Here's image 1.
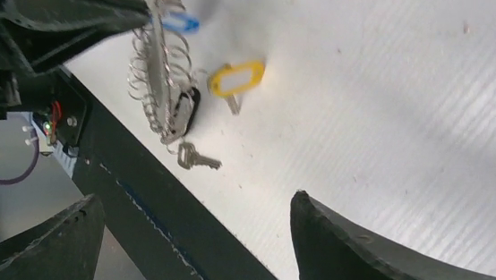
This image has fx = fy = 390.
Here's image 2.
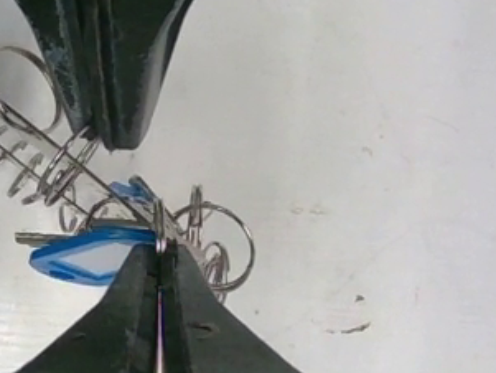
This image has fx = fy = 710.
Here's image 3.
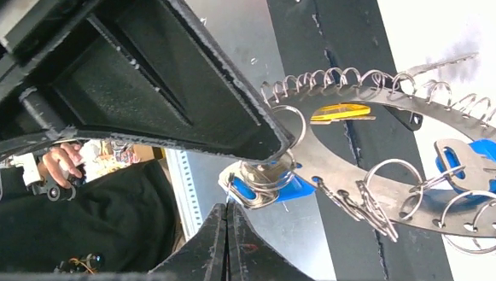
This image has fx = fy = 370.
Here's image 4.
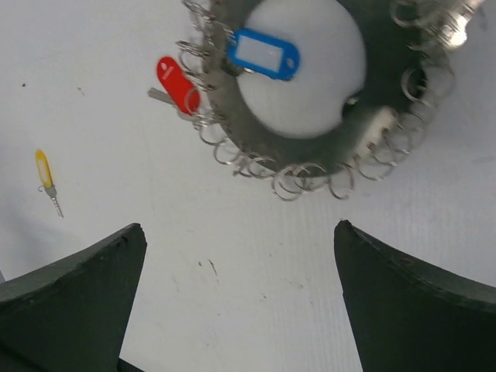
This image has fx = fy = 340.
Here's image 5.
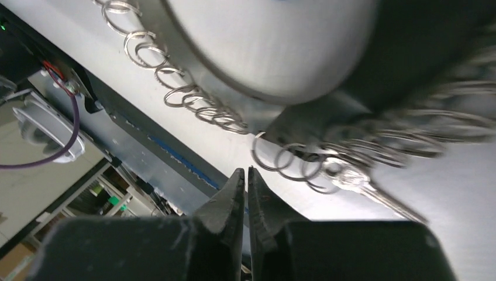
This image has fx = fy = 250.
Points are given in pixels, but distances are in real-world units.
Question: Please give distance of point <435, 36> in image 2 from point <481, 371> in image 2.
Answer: 18.9 centimeters.

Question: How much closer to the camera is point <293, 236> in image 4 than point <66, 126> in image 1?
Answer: 22.5 centimeters.

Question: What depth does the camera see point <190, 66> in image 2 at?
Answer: 34.1 centimeters.

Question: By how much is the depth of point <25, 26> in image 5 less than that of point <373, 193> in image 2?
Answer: 12.0 centimeters.

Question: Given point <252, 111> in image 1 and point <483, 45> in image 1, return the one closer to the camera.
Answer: Point <483, 45> in image 1.

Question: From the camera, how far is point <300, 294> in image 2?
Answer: 37.0 centimeters.

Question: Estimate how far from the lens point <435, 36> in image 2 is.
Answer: 40.0 centimeters.

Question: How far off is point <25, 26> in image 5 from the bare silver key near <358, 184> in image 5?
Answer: 35.1 centimeters.

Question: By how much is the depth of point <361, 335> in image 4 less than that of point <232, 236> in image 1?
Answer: 22.1 centimeters.

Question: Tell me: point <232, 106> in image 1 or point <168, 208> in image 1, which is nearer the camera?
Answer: Point <232, 106> in image 1.

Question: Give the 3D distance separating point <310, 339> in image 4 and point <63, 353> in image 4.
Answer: 24.9 centimeters.

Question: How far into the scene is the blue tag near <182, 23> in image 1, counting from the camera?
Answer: 35.0 centimeters.

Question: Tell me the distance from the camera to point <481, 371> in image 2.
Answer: 41.9 centimeters.

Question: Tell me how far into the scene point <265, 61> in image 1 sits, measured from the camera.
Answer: 30.7 centimeters.

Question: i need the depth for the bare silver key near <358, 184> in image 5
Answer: 11.7 centimeters.

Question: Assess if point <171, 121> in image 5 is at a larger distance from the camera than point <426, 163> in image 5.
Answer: Yes.

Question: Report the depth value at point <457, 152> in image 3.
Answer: 14.5 centimeters.

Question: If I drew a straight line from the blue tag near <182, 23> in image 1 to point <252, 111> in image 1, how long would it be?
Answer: 10.9 centimeters.

